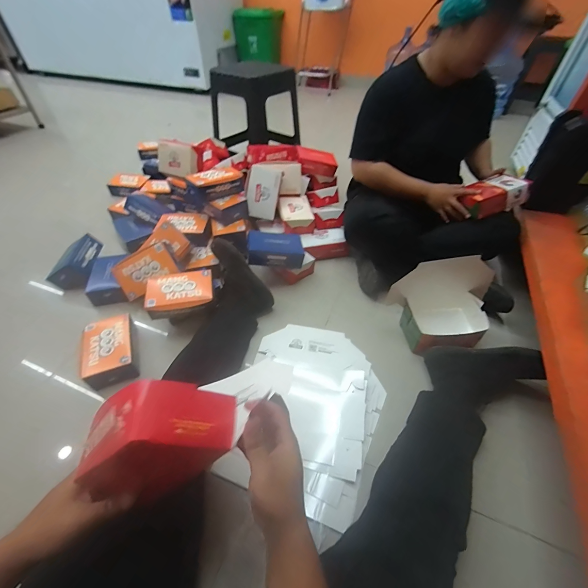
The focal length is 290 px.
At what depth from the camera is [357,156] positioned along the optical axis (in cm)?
97.8

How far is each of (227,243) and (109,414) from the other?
0.66 metres

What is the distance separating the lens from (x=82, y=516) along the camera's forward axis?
341 millimetres

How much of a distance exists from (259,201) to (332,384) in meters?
0.69

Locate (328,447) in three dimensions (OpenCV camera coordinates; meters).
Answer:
(0.074, 0.334, 0.630)

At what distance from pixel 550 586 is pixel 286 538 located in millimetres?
476

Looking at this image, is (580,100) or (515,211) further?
(515,211)

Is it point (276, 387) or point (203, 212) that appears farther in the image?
point (203, 212)

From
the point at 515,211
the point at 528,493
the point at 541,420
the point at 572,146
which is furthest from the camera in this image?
the point at 515,211

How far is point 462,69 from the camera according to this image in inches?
30.58

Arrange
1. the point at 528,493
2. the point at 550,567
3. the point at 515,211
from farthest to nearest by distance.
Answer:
the point at 515,211
the point at 528,493
the point at 550,567

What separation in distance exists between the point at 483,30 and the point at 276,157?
718 millimetres

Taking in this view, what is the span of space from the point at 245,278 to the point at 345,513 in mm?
595

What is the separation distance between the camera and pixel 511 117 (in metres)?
2.05

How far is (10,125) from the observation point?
6.073 ft

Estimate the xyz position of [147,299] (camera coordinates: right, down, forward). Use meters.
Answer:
(-0.381, 0.015, 0.756)

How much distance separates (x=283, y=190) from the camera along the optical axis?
1.11 meters

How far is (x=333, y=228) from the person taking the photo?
3.598ft

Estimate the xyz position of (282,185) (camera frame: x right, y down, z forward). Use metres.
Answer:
(-0.042, -0.410, 1.101)

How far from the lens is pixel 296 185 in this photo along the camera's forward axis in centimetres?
111.7

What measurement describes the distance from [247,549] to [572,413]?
2.007 ft

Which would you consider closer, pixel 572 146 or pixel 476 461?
pixel 476 461

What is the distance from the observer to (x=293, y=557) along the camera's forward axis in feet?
0.99
